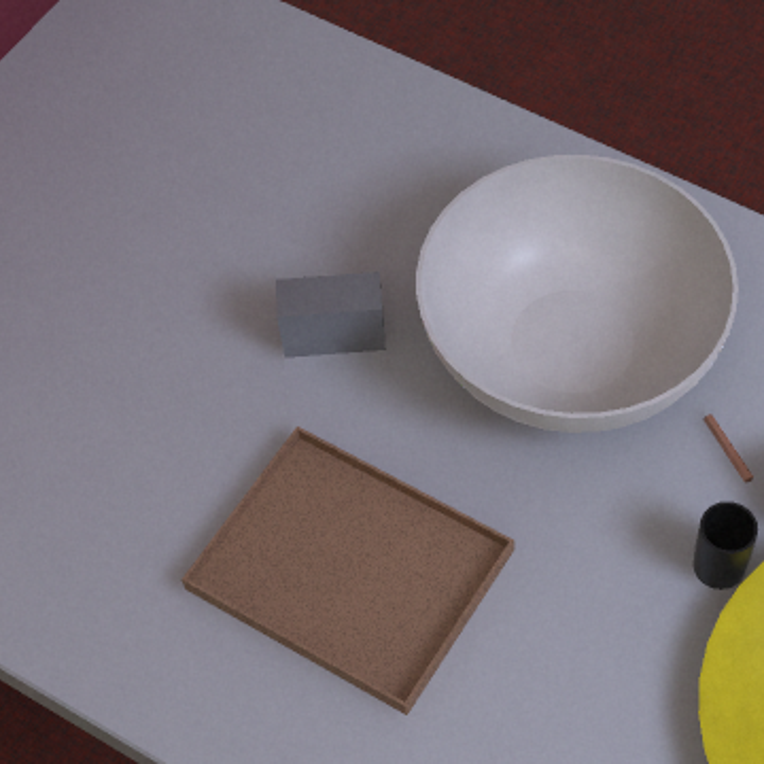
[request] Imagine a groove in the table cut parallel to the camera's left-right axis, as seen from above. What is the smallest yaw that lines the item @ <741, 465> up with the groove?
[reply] 65°
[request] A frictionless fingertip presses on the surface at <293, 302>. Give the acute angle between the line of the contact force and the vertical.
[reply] 0°
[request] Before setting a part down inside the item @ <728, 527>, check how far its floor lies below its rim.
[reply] 5 centimeters
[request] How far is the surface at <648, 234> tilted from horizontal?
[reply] 55°
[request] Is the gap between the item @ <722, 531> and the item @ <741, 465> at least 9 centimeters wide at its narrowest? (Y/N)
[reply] N
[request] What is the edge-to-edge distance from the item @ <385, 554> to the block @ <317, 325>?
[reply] 6 centimeters
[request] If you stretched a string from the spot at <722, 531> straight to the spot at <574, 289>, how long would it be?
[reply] 19 centimeters
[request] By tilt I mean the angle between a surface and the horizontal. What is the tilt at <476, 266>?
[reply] 48°
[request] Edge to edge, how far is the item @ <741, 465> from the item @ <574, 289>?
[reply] 3 centimeters
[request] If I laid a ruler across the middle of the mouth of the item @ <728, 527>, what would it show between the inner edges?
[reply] 3 centimeters
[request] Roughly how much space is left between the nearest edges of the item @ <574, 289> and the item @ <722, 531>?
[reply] 6 centimeters
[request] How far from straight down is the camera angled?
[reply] 32°
